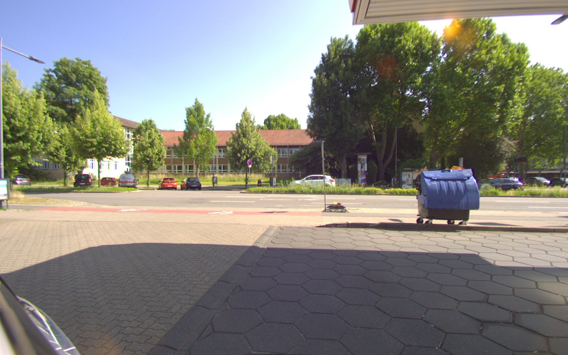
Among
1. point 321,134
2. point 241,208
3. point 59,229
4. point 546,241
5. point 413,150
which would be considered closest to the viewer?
point 546,241

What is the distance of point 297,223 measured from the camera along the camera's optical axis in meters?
9.64

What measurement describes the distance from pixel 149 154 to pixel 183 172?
38.3 meters

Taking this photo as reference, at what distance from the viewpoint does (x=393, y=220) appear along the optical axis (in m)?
10.6

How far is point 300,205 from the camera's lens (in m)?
18.2

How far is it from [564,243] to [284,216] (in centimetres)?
818

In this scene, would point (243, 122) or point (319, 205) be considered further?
point (243, 122)

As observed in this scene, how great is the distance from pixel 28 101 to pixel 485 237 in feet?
84.7

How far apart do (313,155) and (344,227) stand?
39351 mm

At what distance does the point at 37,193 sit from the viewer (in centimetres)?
2720

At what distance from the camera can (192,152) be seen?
49.3 m

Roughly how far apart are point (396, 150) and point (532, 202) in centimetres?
2639

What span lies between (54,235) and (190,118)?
46.6 meters

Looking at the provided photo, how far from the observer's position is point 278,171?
76110mm

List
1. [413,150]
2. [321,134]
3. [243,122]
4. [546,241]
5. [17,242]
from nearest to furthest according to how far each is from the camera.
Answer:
1. [546,241]
2. [17,242]
3. [243,122]
4. [321,134]
5. [413,150]

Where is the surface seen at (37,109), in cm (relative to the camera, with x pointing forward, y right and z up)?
(1979, -1622, 437)

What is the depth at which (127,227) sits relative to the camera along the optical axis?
876 centimetres

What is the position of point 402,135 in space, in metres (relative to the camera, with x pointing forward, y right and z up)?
(45.52, 18.94, 6.15)

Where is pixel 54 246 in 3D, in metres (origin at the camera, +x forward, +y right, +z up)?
(6.66, -5.07, -1.53)

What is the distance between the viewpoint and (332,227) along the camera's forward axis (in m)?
8.64

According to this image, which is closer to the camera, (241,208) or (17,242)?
(17,242)

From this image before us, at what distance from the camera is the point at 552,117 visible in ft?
139

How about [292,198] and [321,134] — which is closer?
[292,198]
